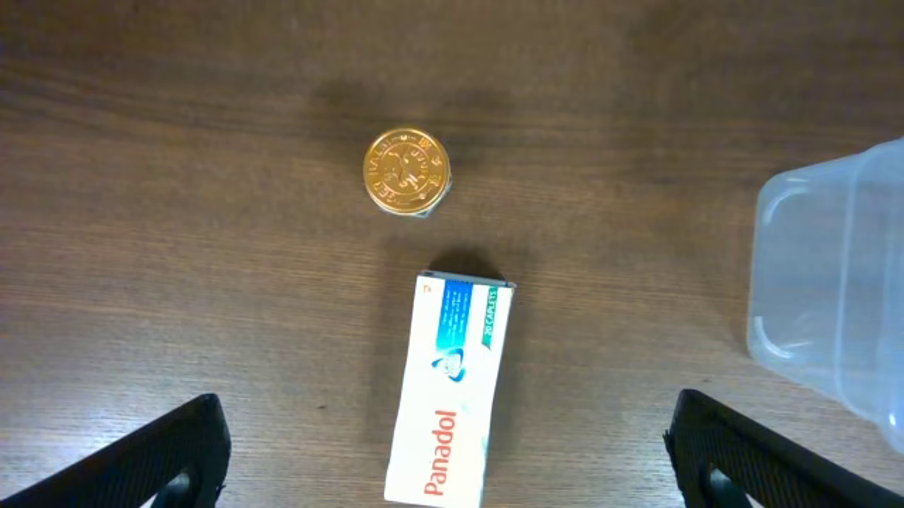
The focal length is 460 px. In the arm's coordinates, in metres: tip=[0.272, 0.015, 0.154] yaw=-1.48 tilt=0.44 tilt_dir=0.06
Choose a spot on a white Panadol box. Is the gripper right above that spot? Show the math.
White Panadol box: pixel (459, 316)
Going straight down, the gripper lands at: (447, 320)
Error right in the picture ≈ 0.006 m
Error up in the picture ≈ 0.001 m
Picture right, in the arm's axes = (cos(yaw), sin(yaw)) = (cos(-1.48), sin(-1.48)) = (0.091, -0.996)
Picture up, in the arm's axes = (-sin(yaw), cos(yaw)) = (0.996, 0.091)
Move = error right · picture right + error up · picture up = 0.006 · (0.091, -0.996) + 0.001 · (0.996, 0.091) = (0.002, -0.006) m
Goal = tip + move = (0.272, 0.015) + (0.002, -0.006) = (0.274, 0.009) m
Length of the move = √(0.002² + (-0.006)²) = 0.006 m
Lined up (within 0.02 m)? 0.006 < 0.02, so yes
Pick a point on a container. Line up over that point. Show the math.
Container: pixel (827, 281)
Going straight down, the gripper lands at: (447, 320)
Error right in the picture ≈ 0.163 m
Error up in the picture ≈ 0.023 m
Picture right, in the arm's axes = (cos(yaw), sin(yaw)) = (cos(-1.48), sin(-1.48)) = (0.091, -0.996)
Picture up, in the arm's axes = (-sin(yaw), cos(yaw)) = (0.996, 0.091)
Move = error right · picture right + error up · picture up = 0.163 · (0.091, -0.996) + 0.023 · (0.996, 0.091) = (0.038, -0.160) m
Goal = tip + move = (0.272, 0.015) + (0.038, -0.160) = (0.310, -0.145) m
Length of the move = √(0.038² + (-0.160)²) = 0.164 m
Lined up already (within 0.02 m)? 0.164 ≥ 0.02, so no
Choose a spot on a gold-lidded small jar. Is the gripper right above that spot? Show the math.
Gold-lidded small jar: pixel (406, 160)
Going straight down, the gripper lands at: (447, 320)
Error right in the picture ≈ -0.019 m
Error up in the picture ≈ 0.075 m
Picture right, in the arm's axes = (cos(yaw), sin(yaw)) = (cos(-1.48), sin(-1.48)) = (0.091, -0.996)
Picture up, in the arm's axes = (-sin(yaw), cos(yaw)) = (0.996, 0.091)
Move = error right · picture right + error up · picture up = -0.019 · (0.091, -0.996) + 0.075 · (0.996, 0.091) = (0.073, 0.026) m
Goal = tip + move = (0.272, 0.015) + (0.073, 0.026) = (0.345, 0.041) m
Length of the move = √(0.073² + 0.026²) = 0.077 m
Lined up (within 0.02 m)? 0.077 ≥ 0.02, so no
